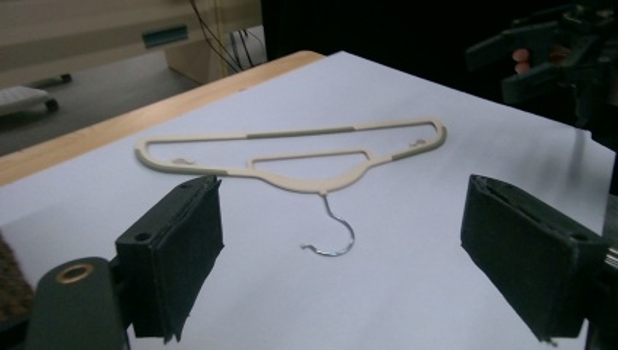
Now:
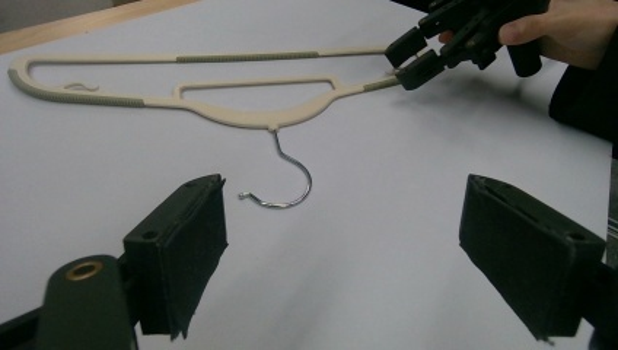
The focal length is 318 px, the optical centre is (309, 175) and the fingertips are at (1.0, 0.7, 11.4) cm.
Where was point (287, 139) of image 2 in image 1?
[335, 202]
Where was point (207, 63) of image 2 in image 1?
[270, 139]
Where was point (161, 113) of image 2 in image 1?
[239, 181]
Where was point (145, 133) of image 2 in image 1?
[230, 197]
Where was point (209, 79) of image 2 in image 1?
[272, 152]
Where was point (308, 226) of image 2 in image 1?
[353, 270]
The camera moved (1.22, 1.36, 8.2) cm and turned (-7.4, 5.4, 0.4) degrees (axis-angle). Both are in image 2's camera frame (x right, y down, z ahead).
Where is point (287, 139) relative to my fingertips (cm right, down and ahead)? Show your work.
In image 1: (335, 202)
Lens distortion: small
With the camera's turn undone = (335, 202) rotated by (7.4, -5.4, -0.4) degrees = (305, 161)
Disparity in y = 161 - 139 = 22 px
Pixels from centre = 161 - 175 = -14 px
Depth = (focal length * move down - pixels from centre * move ahead) / disparity = (318 * 1.36 - (-14) * 8.2) / 22 = (432.48 - (-114.8)) / 22 = 547.28 / 22 = 24.9 cm
Right of the camera = (x - centre x) * depth / focal length = (287 - 309) * 24.9 / 318 = -1.7 cm
Down from the camera = (y - centre y) * depth / focal length = (139 - 175) * 24.9 / 318 = -2.8 cm
From the fingertips = (right, down, depth) - fingertips = (-1.7, -2.8, 24.9) - (1.0, 0.7, 11.4) = (-2.7, -3.5, 13.5) cm
Between the fingers? no
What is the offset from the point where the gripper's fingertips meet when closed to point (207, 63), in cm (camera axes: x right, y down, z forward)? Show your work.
In image 1: (270, 139)
Lens distortion: small
With the camera's turn undone = (270, 139) rotated by (7.4, -5.4, -0.4) degrees = (237, 96)
Disparity in y = 96 - 63 = 33 px
Pixels from centre = 96 - 175 = -79 px
Depth = (focal length * move down - pixels from centre * move ahead) / disparity = (318 * 1.36 - (-79) * 8.2) / 33 = (432.48 - (-647.8)) / 33 = 1080.28 / 33 = 32.7 cm
Right of the camera = (x - centre x) * depth / focal length = (207 - 309) * 32.7 / 318 = -10.5 cm
Down from the camera = (y - centre y) * depth / focal length = (63 - 175) * 32.7 / 318 = -11.5 cm
From the fingertips = (right, down, depth) - fingertips = (-10.5, -11.5, 32.7) - (1.0, 0.7, 11.4) = (-11.5, -12.2, 21.3) cm
Between the fingers? no
